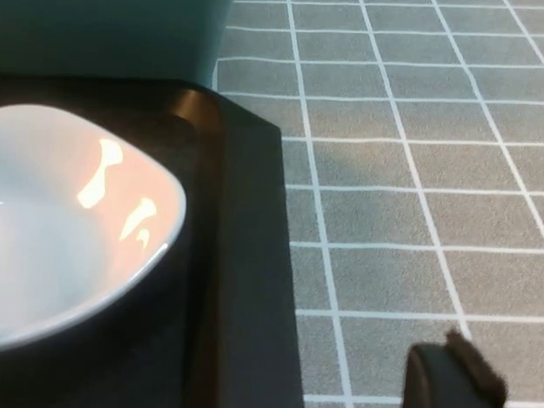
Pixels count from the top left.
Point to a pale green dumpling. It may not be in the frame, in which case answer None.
None

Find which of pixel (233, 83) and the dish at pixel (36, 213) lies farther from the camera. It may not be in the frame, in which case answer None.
Pixel (233, 83)

